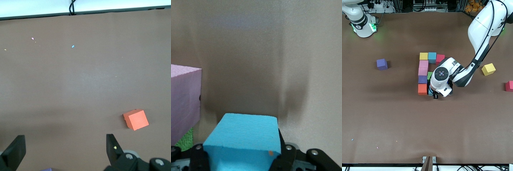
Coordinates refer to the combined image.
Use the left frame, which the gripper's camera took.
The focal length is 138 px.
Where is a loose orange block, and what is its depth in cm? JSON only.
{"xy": [135, 120], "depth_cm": 51.3}
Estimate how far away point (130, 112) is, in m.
0.559
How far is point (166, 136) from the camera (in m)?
0.569
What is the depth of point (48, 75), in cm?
58.1
